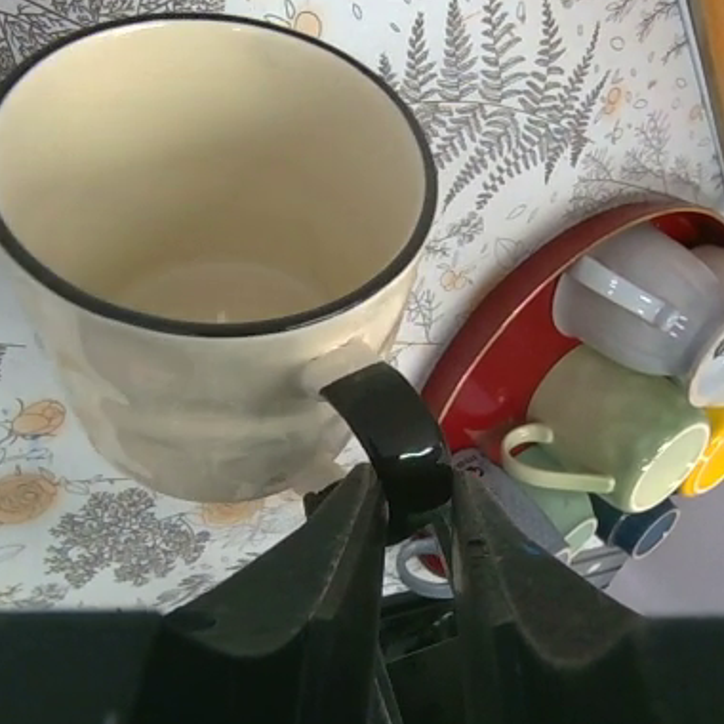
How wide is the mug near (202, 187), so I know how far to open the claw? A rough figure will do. roughly 7 cm
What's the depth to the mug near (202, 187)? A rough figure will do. roughly 18 cm
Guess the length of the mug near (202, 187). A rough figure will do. roughly 10 cm
